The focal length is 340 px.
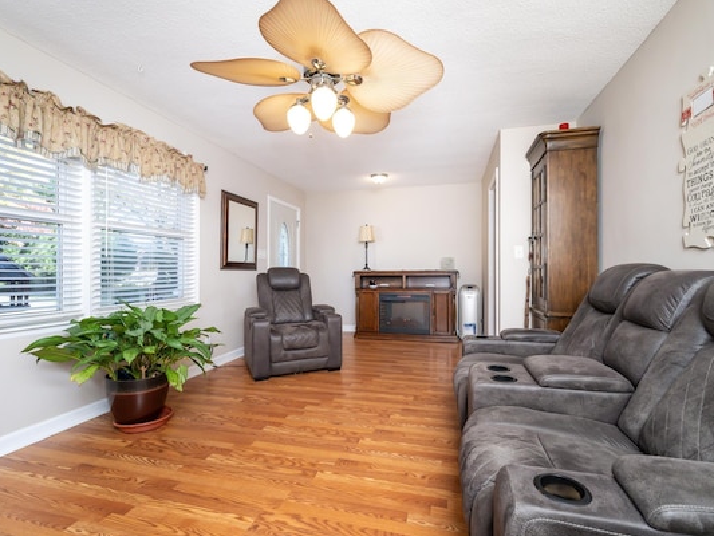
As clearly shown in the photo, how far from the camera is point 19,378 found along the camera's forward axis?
2.07 metres

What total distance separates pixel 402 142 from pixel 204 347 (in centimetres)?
269

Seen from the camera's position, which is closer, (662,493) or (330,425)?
(662,493)

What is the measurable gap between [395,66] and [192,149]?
2.58 meters

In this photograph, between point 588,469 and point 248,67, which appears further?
point 248,67

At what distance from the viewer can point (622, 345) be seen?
1518 millimetres

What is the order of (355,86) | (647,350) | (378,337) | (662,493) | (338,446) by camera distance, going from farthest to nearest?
(378,337), (338,446), (355,86), (647,350), (662,493)

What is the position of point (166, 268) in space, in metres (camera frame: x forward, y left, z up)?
(3.19, 1.75, 0.00)

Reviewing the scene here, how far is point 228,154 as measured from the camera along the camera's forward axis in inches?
153

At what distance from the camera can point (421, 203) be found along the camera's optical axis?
556cm

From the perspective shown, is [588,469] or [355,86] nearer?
[588,469]

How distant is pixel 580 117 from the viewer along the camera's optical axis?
2937 mm

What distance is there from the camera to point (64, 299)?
2346mm

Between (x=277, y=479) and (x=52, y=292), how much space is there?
1916mm

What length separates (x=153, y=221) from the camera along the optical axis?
3.03 meters

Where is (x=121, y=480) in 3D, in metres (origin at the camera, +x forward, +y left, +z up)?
(1.70, 1.14, -1.03)

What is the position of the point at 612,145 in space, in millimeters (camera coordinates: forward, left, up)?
(2342, -1772, 850)

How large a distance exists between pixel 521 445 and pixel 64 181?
3.01 metres

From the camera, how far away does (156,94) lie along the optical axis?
8.65 ft

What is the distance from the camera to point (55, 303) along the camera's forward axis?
7.53ft

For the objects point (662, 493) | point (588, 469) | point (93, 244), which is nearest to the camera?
point (662, 493)

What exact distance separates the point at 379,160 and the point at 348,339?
2.64 metres

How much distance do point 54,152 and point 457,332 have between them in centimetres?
483
